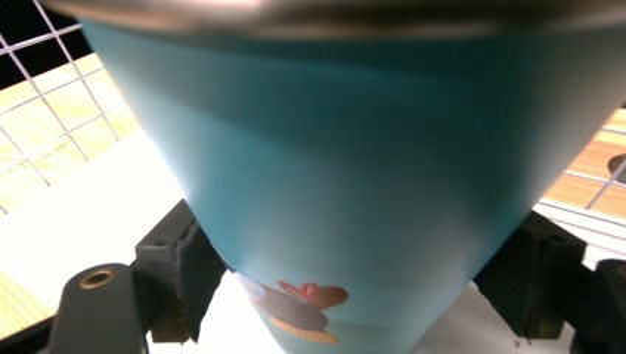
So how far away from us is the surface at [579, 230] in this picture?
6.7 inches
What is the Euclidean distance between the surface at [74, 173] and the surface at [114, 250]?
3.3 inches
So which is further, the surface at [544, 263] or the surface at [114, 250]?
the surface at [114, 250]
